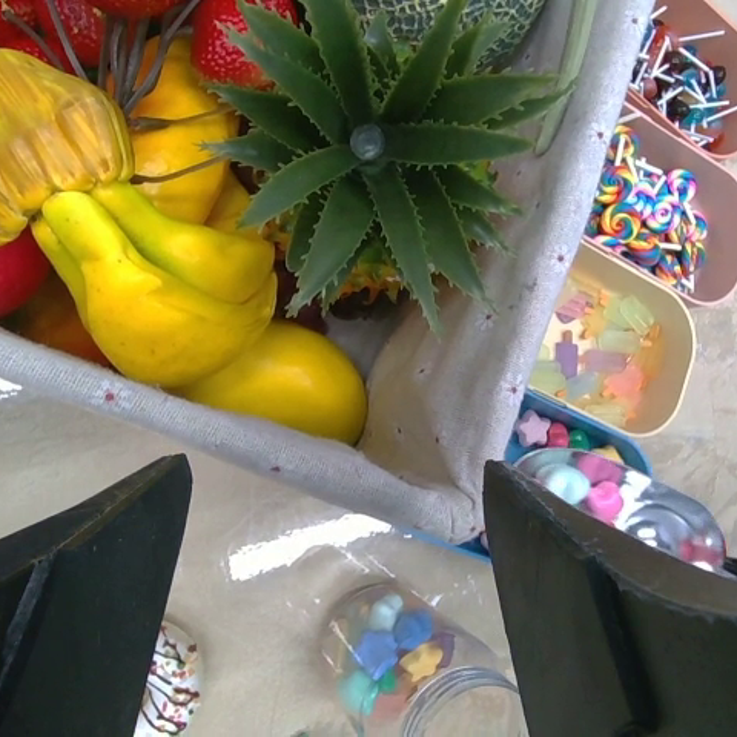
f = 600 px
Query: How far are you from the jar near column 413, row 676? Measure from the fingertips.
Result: 15.6 cm
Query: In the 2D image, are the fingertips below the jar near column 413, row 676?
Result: no
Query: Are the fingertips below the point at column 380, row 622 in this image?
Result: no
